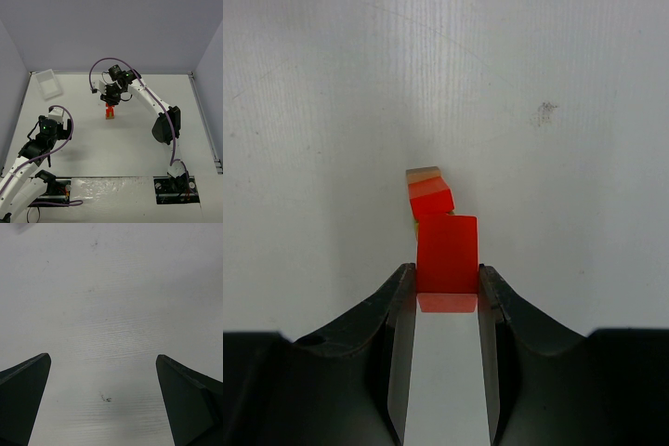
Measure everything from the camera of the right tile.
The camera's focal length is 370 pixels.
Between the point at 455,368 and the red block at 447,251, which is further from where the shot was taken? The point at 455,368.
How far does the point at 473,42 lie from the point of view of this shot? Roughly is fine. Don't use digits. Two hundred fifty-six millimetres.
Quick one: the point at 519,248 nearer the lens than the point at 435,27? No.
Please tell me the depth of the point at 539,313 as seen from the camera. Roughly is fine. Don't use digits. Ninety-two millimetres.
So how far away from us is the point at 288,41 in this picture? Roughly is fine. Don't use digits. Two hundred forty-three millimetres.
